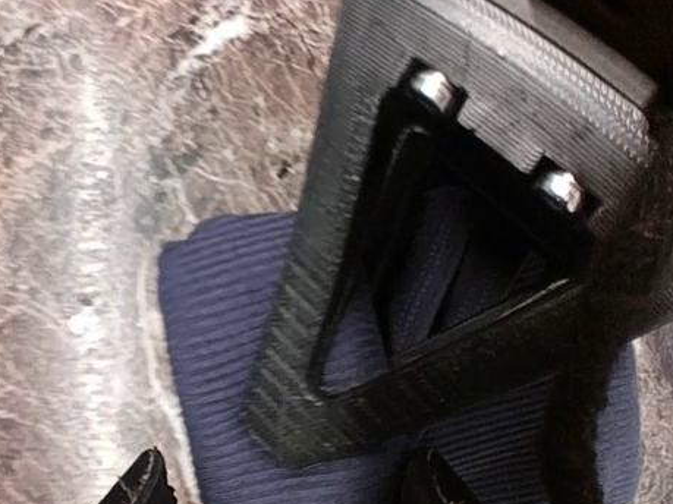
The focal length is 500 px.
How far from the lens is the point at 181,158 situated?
4.95 inches

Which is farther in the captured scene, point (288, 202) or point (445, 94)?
point (288, 202)

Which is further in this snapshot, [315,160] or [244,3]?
[244,3]

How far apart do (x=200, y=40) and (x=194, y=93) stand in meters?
0.02

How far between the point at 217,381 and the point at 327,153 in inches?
1.86

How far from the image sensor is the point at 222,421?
0.289 feet

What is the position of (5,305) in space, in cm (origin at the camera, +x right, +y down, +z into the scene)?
(-8.7, 1.5, 11.2)

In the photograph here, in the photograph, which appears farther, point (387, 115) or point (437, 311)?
point (437, 311)

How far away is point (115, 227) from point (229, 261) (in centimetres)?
4.6

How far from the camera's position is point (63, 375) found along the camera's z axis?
0.369 feet

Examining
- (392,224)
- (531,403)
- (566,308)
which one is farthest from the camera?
(531,403)

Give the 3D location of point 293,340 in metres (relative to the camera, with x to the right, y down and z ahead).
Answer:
(-0.007, 0.014, 0.080)

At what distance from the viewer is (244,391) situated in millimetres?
88

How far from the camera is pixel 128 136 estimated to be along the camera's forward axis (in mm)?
124

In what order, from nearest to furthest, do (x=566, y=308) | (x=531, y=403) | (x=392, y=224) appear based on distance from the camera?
(x=566, y=308), (x=392, y=224), (x=531, y=403)

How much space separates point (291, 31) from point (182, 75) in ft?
0.11

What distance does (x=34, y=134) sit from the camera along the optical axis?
0.12 metres

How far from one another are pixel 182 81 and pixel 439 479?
0.12 meters

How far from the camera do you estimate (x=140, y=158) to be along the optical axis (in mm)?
124

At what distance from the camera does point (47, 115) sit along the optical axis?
0.12 meters

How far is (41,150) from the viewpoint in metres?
0.12

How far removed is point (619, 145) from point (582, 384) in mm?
31

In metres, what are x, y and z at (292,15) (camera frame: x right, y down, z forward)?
(-0.012, -0.070, 0.137)
